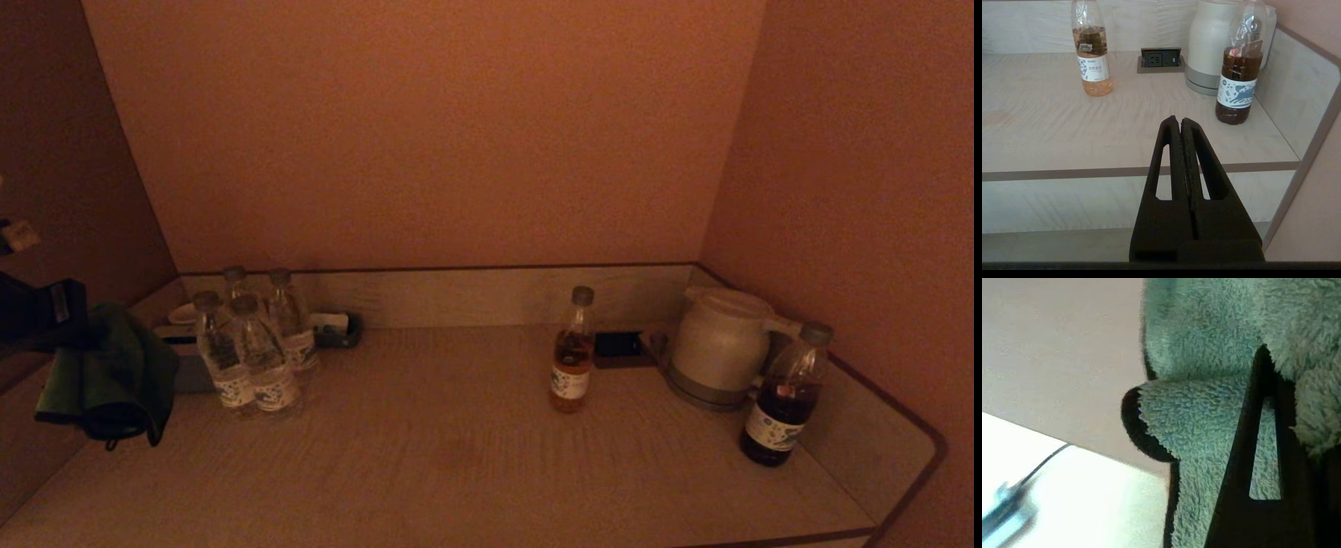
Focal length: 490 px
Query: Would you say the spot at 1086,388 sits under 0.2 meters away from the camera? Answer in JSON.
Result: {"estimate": false}
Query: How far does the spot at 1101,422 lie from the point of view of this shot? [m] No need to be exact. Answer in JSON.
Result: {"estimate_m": 0.37}
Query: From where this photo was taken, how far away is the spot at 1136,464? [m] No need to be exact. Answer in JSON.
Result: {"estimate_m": 0.38}
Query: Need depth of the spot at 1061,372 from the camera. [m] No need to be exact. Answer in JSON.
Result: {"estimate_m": 0.37}
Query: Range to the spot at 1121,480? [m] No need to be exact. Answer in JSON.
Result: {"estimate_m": 0.39}
